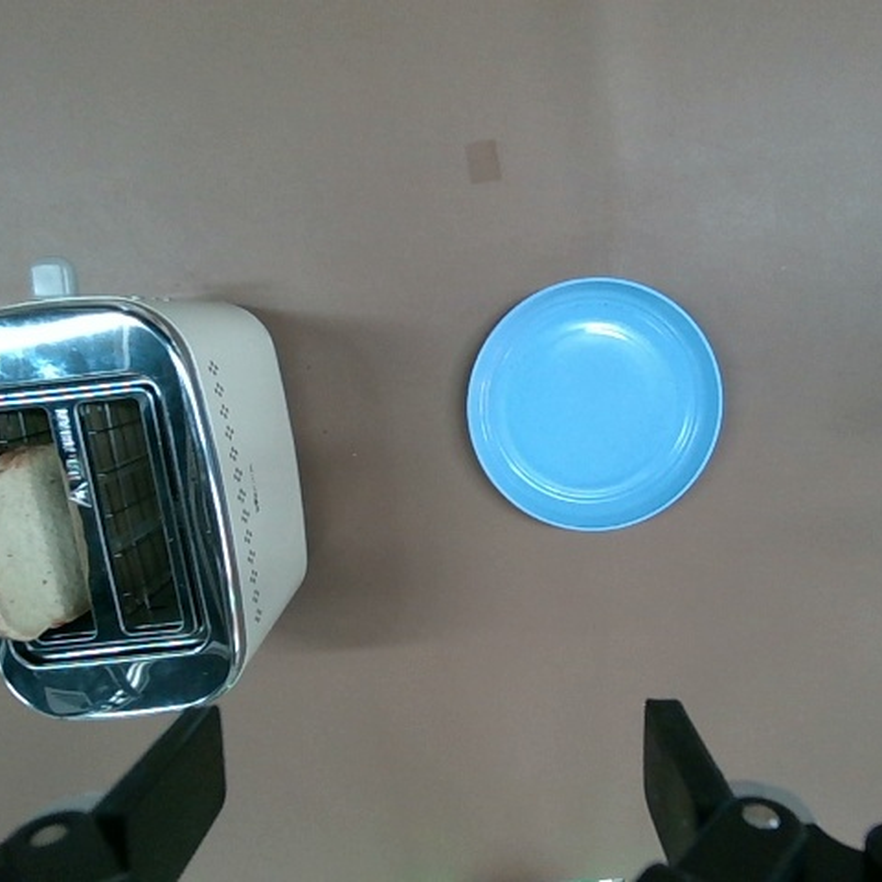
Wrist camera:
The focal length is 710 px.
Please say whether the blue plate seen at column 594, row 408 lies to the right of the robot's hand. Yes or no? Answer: Yes
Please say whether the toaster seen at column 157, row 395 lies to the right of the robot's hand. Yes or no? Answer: No
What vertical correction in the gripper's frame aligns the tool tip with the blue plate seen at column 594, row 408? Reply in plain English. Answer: For the arm to point straight at the blue plate seen at column 594, row 408, its up/down shift in the gripper frame is 5.8 centimeters up.
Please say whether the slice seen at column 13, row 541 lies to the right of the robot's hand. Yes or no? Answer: No
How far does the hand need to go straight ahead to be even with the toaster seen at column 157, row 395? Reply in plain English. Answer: The forward distance from the fingertips along the gripper's axis to the toaster seen at column 157, row 395 is 23.3 centimeters.
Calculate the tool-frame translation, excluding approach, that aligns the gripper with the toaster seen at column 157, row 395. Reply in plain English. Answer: To line the gripper up with the toaster seen at column 157, row 395 in its own frame, it should move 17.0 centimeters left and 7.1 centimeters up.
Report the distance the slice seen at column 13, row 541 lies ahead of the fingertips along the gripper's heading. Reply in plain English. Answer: Moving straight along its axis, the tool tip reaches the level of the slice seen at column 13, row 541 after 21.8 centimeters.
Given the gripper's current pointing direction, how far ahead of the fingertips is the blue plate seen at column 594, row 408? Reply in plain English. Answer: Along the gripper's pointing direction, the blue plate seen at column 594, row 408 lies ahead of the fingertips by 40.9 centimeters.
